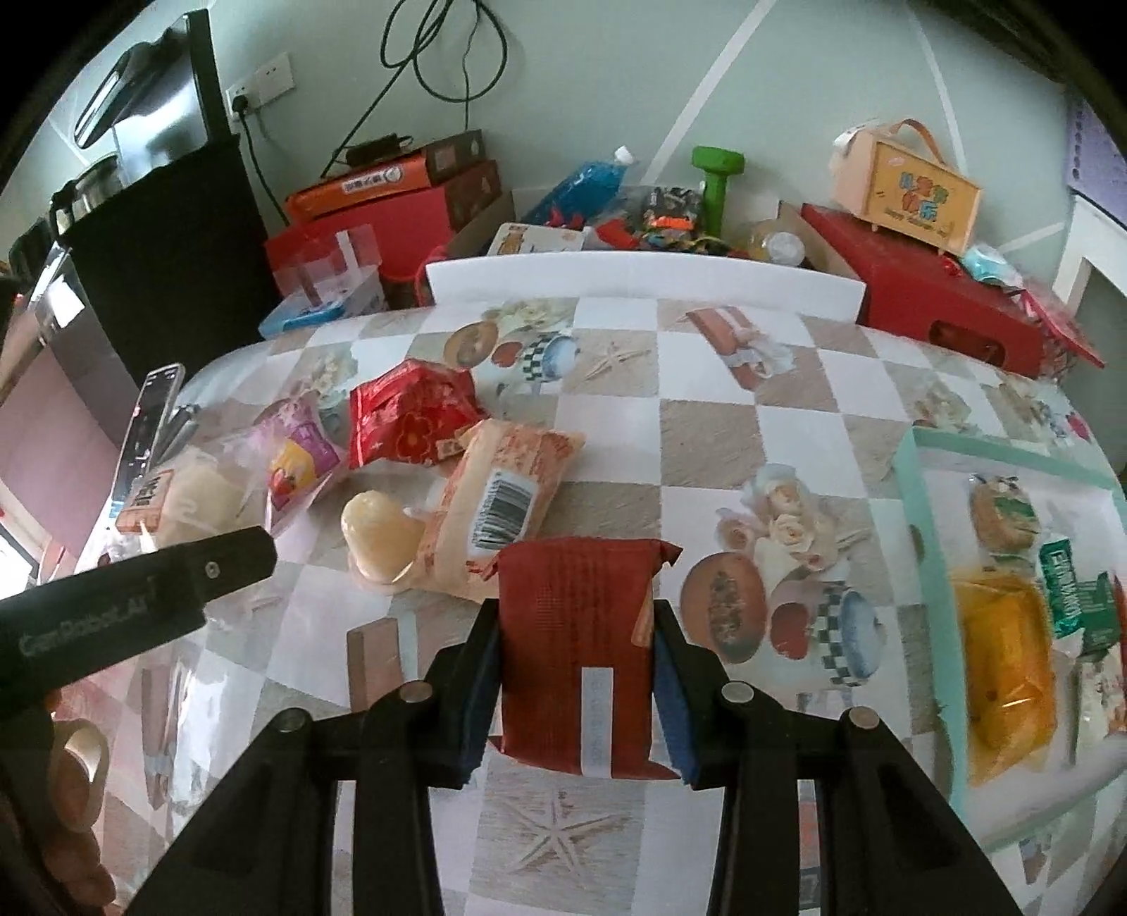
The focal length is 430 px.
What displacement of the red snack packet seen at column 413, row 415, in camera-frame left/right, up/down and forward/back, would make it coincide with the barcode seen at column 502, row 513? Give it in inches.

right: 2 in; down: 2 in; back: 2 in

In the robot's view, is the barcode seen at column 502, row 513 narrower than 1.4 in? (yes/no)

yes

